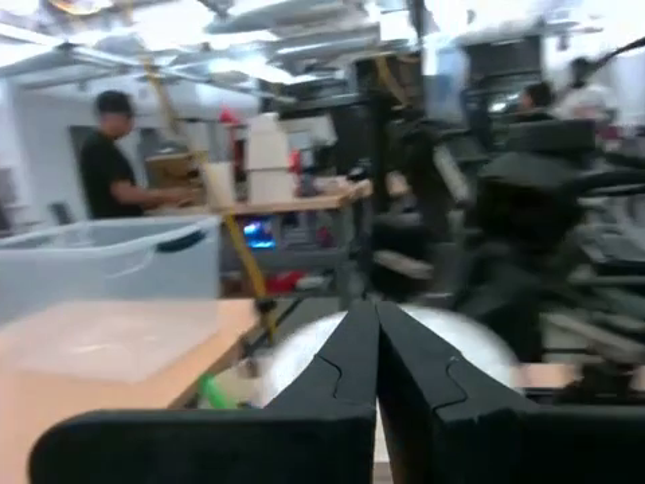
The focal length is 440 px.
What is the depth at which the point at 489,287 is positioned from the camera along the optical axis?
261 mm

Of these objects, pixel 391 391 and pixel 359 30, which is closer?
pixel 391 391

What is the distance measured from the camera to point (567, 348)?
250 millimetres

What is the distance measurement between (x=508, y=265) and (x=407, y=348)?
0.216 meters

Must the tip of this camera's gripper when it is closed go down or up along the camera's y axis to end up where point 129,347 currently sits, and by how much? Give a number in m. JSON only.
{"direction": "down", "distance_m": 0.170}

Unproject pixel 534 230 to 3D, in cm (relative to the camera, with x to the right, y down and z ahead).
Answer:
(12.9, -0.7, 25.9)

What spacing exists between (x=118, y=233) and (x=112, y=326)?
299 mm

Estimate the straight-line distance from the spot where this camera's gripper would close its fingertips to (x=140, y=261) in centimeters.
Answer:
73.9

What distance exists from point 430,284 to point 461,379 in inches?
8.86

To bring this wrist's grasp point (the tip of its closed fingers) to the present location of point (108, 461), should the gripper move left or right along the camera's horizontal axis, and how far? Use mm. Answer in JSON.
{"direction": "left", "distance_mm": 33}

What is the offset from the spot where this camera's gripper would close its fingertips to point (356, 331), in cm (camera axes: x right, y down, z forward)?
(-0.8, -0.2, -2.5)

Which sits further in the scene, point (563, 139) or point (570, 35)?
point (570, 35)

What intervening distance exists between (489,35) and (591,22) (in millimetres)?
1012

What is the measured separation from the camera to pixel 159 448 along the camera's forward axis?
3.6cm

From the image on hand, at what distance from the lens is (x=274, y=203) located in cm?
223.3

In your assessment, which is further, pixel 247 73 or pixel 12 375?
pixel 247 73

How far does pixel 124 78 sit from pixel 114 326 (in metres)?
4.432

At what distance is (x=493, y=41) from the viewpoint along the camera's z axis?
463.0cm

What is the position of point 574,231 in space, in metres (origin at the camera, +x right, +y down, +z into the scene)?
(0.157, -0.006, 0.262)

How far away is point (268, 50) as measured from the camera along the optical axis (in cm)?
496.0

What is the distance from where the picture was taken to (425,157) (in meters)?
0.545

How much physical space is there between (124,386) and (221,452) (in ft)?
2.852

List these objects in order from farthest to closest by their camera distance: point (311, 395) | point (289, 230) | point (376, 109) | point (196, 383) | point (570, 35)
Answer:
point (570, 35), point (289, 230), point (376, 109), point (196, 383), point (311, 395)

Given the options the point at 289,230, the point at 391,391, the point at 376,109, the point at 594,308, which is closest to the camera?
the point at 391,391

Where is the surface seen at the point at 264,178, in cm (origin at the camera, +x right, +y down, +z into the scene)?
(-29.4, -32.4, 223.4)

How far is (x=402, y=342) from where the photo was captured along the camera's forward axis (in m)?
0.080

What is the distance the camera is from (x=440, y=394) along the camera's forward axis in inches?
2.41
